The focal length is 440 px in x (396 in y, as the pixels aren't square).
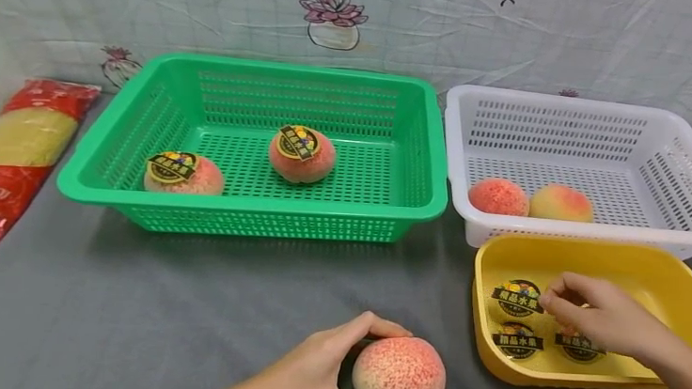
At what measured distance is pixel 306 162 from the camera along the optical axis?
1.745 feet

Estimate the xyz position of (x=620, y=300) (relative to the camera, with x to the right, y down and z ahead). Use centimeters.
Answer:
(22.3, 9.6, 32.7)

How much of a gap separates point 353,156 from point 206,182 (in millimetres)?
197

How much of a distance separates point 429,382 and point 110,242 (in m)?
0.370

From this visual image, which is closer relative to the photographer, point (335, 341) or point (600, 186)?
point (335, 341)

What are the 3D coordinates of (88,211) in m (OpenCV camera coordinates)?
(-0.275, 0.020, 0.547)

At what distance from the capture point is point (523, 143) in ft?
1.994

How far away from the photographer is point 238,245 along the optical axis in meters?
0.515

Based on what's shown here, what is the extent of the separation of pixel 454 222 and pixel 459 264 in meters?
0.071

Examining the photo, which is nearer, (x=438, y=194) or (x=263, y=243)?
(x=438, y=194)

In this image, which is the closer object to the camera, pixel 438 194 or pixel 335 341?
pixel 335 341

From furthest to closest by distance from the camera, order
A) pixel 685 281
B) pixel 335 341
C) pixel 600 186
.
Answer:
pixel 600 186, pixel 685 281, pixel 335 341

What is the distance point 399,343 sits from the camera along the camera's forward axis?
0.361 m

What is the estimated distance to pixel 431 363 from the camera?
351mm

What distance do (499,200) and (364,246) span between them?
0.544ft

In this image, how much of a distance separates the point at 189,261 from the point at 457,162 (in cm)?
30.5

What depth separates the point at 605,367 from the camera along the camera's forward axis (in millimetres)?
402

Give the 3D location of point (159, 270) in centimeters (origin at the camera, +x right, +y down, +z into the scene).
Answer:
(-18.4, 8.5, 49.2)

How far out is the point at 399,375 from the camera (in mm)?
343

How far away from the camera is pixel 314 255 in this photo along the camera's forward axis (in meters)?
0.505

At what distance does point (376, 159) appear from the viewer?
2.027 ft

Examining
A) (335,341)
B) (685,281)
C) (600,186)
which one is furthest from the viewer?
(600,186)

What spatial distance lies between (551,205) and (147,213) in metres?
0.426
